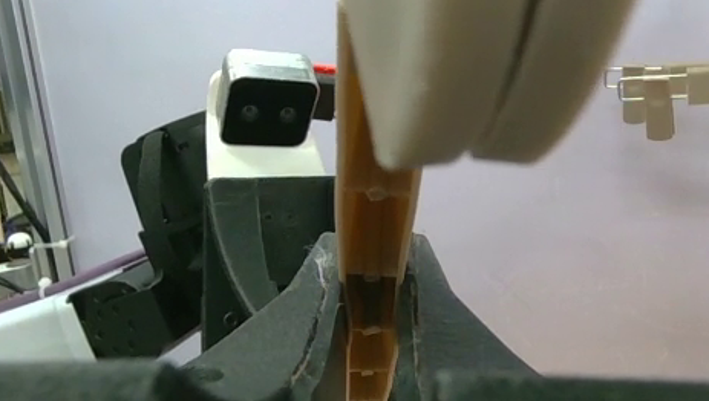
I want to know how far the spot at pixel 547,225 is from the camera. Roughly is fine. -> 0.71 m
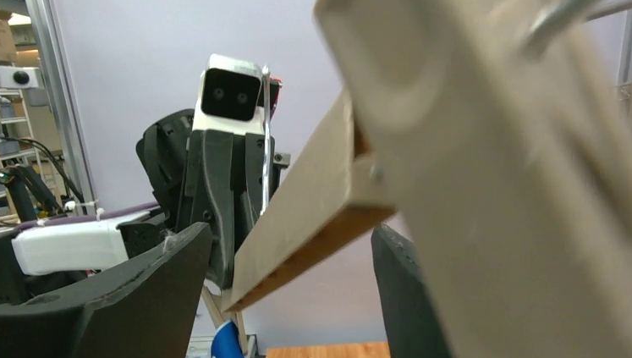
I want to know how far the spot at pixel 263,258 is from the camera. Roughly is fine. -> 0.13 m
